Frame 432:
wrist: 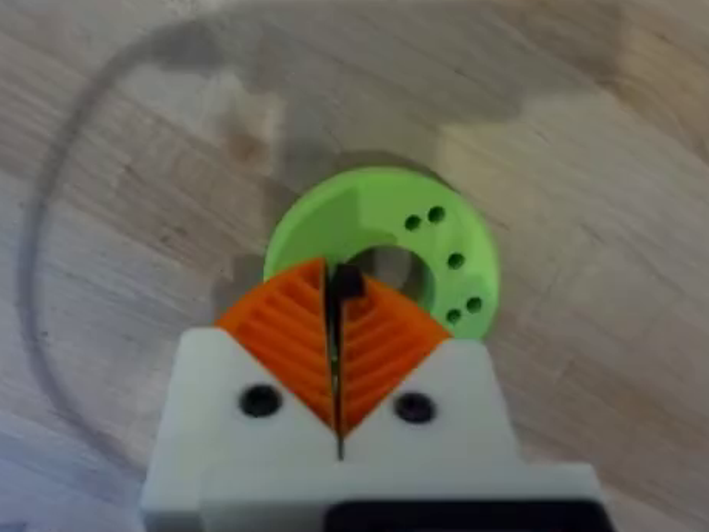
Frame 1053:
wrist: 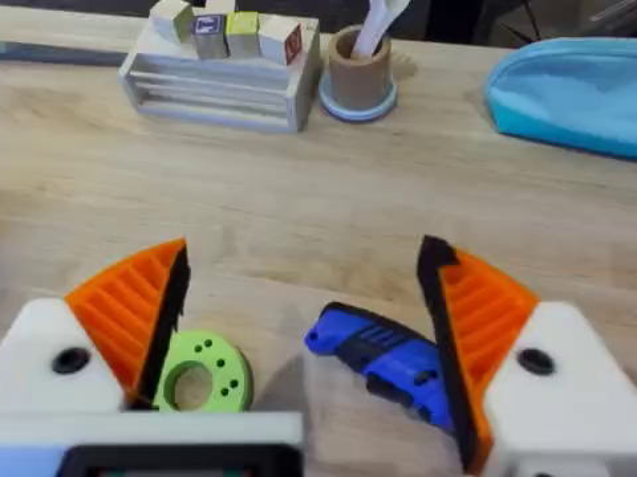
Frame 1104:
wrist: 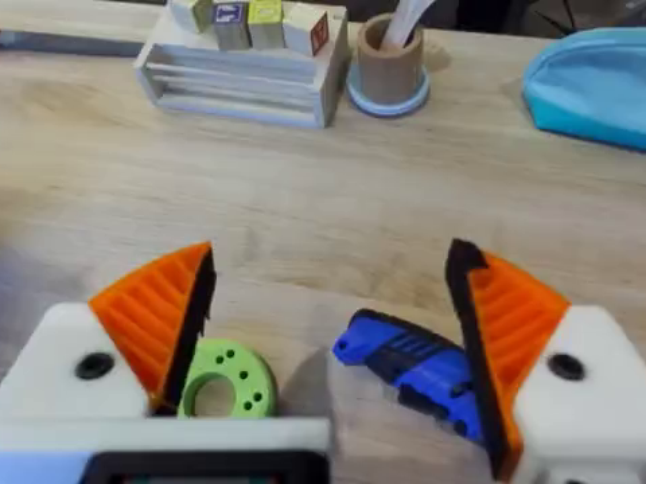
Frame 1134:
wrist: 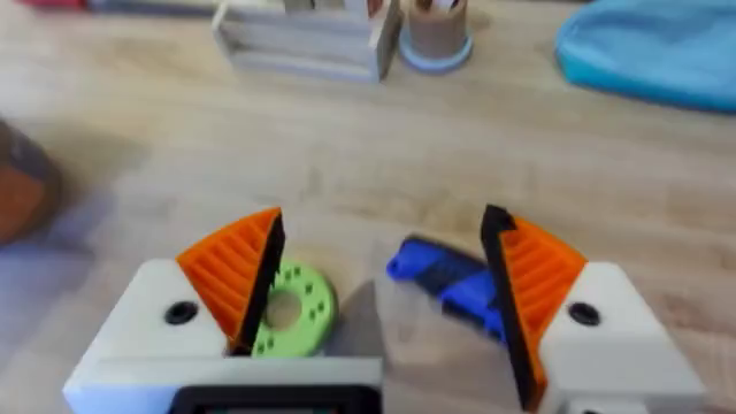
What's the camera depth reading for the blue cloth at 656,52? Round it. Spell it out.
Thirty-nine centimetres.

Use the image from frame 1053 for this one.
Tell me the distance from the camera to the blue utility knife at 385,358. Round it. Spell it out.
Thirty-five centimetres.

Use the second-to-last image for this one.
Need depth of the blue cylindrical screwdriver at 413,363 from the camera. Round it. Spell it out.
Thirty-three centimetres.

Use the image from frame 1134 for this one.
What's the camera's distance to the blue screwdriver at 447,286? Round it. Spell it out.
Thirty-three centimetres.

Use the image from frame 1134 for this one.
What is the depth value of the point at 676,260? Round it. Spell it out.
Thirty-six centimetres.

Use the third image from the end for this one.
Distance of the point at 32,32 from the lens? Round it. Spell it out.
Fifty-nine centimetres.

